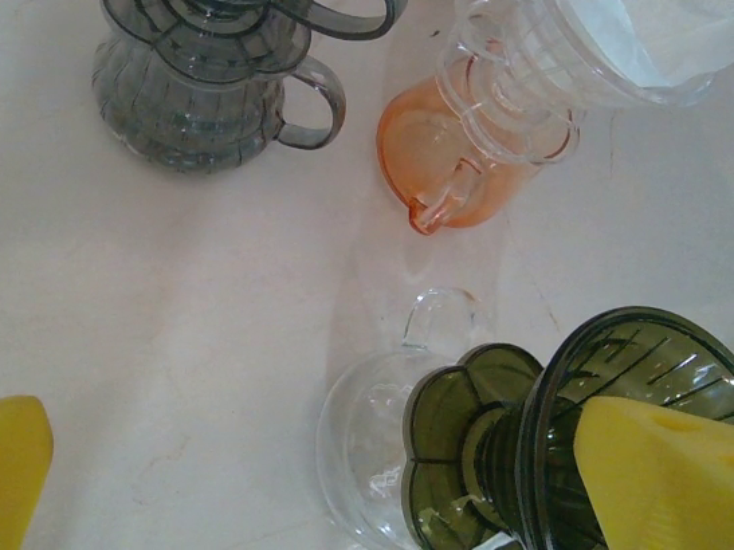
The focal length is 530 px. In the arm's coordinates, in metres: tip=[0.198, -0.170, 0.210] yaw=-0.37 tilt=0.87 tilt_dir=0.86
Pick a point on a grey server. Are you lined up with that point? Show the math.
Grey server: pixel (177, 124)
Going straight down, the gripper lands at: (174, 426)
Gap right in the image ≈ -0.015 m
Gap up in the image ≈ 0.144 m
Image right, in the arm's axes = (cos(yaw), sin(yaw)) = (cos(-0.37), sin(-0.37)) = (0.932, -0.362)
Image up, in the arm's axes = (-sin(yaw), cos(yaw)) = (0.362, 0.932)
Move = gap right × image right + gap up × image up = -0.015 × (0.932, -0.362) + 0.144 × (0.362, 0.932) = (0.038, 0.140) m
Target = tip + move = (0.198, -0.170) + (0.038, 0.140) = (0.236, -0.030) m
Distance to move = √(0.038² + 0.140²) = 0.145 m
Lined up (within 0.02 m)? 0.145 ≥ 0.02, so no
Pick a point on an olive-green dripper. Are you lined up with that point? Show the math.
Olive-green dripper: pixel (627, 376)
Going straight down, the gripper lands at: (174, 426)
Gap right in the image ≈ 0.137 m
Gap up in the image ≈ 0.014 m
Image right, in the arm's axes = (cos(yaw), sin(yaw)) = (cos(-0.37), sin(-0.37)) = (0.932, -0.362)
Image up, in the arm's axes = (-sin(yaw), cos(yaw)) = (0.362, 0.932)
Move = gap right × image right + gap up × image up = 0.137 × (0.932, -0.362) + 0.014 × (0.362, 0.932) = (0.133, -0.037) m
Target = tip + move = (0.198, -0.170) + (0.133, -0.037) = (0.331, -0.207) m
Distance to move = √(0.133² + (-0.037)²) = 0.138 m
Lined up (within 0.02 m)? 0.138 ≥ 0.02, so no
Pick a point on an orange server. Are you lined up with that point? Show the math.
Orange server: pixel (423, 145)
Going straight down, the gripper lands at: (174, 426)
Gap right in the image ≈ 0.138 m
Gap up in the image ≈ 0.165 m
Image right, in the arm's axes = (cos(yaw), sin(yaw)) = (cos(-0.37), sin(-0.37)) = (0.932, -0.362)
Image up, in the arm's axes = (-sin(yaw), cos(yaw)) = (0.362, 0.932)
Move = gap right × image right + gap up × image up = 0.138 × (0.932, -0.362) + 0.165 × (0.362, 0.932) = (0.188, 0.104) m
Target = tip + move = (0.198, -0.170) + (0.188, 0.104) = (0.386, -0.066) m
Distance to move = √(0.188² + 0.104²) = 0.215 m
Lined up (within 0.02 m)? 0.215 ≥ 0.02, so no
